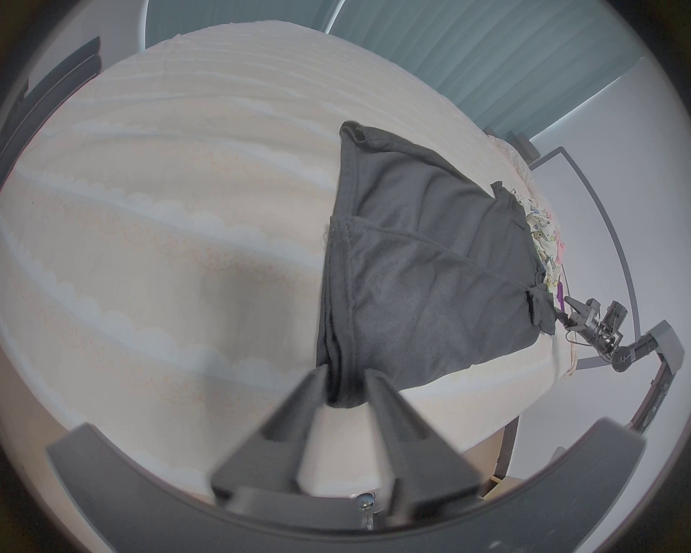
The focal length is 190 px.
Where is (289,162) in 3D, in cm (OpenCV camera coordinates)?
(-4.7, -9.7, 14.1)

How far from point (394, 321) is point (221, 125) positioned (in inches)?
9.06

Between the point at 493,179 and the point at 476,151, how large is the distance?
0.417 feet

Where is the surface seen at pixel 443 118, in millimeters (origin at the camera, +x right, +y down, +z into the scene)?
(324, -517, 452)

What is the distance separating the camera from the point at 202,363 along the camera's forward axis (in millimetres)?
78

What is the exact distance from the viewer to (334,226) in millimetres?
136

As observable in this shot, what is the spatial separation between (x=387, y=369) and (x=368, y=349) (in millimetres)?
22

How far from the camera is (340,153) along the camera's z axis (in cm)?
17.2

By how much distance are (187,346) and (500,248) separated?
1.375 ft

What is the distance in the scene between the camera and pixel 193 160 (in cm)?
10.5

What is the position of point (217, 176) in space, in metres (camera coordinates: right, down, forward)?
(-0.093, -0.073, 0.111)

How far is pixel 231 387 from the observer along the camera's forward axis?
0.266 feet

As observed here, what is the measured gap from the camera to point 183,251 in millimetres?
89

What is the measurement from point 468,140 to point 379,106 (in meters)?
0.450

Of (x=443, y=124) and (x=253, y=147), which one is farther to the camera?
(x=443, y=124)

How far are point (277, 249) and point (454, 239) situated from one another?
0.194m

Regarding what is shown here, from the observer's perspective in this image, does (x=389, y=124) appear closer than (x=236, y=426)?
No

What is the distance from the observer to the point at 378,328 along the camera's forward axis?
0.418ft

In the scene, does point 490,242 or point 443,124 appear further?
point 443,124

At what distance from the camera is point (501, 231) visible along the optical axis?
0.980 feet

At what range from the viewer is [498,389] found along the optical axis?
17.4cm

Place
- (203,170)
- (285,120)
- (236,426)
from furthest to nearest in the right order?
1. (285,120)
2. (203,170)
3. (236,426)

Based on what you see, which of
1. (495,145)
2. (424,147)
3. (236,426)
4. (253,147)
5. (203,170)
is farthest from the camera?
(495,145)
